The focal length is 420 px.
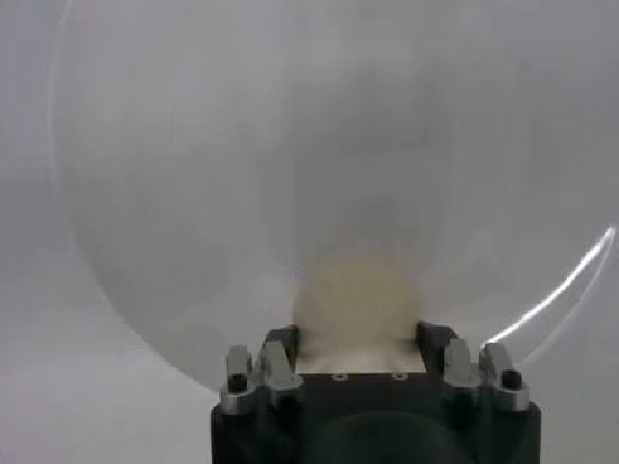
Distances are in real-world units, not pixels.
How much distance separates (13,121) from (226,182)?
5.00 inches

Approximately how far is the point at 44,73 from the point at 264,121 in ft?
0.42

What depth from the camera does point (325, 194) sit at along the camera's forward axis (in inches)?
9.49

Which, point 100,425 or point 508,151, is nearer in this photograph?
point 508,151

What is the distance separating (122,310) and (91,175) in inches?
3.03

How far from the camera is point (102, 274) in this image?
9.38 inches

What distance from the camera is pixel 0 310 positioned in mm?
264

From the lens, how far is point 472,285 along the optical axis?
24.1 centimetres

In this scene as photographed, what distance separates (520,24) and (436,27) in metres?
0.04

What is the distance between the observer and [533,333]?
243 mm

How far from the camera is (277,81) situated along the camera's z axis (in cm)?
23.4

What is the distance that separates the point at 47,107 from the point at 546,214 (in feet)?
0.97

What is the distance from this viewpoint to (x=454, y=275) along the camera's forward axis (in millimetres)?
240

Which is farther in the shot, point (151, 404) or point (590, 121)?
point (151, 404)

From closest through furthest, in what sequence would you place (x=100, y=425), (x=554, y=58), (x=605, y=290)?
(x=554, y=58), (x=605, y=290), (x=100, y=425)

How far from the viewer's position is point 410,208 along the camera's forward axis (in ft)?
0.78

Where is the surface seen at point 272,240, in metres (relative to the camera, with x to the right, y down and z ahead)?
(-0.021, 0.005, 0.247)

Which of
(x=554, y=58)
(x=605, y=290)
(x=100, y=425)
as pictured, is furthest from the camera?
(x=100, y=425)

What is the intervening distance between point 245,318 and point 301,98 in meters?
0.13

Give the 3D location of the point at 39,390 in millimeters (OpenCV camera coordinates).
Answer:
(-168, 99, 268)

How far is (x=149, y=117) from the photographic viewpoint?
23.8cm

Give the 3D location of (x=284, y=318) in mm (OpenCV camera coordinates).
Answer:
(-15, 52, 251)
